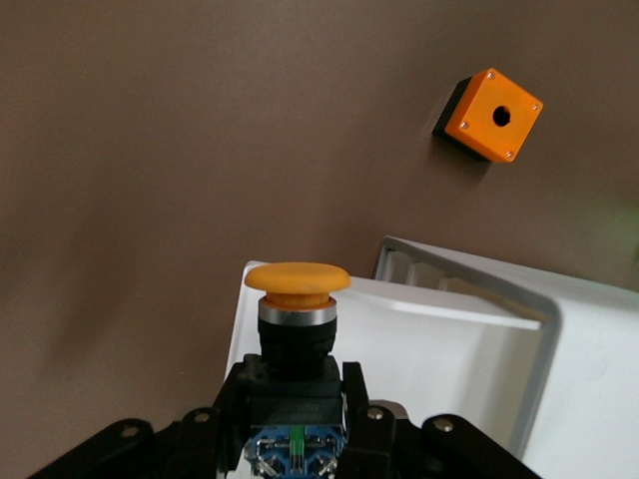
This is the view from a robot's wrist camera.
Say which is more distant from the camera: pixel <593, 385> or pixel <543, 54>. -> Pixel <543, 54>.
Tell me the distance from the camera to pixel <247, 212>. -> 0.448 meters.
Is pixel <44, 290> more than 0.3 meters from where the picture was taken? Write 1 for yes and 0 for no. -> 1
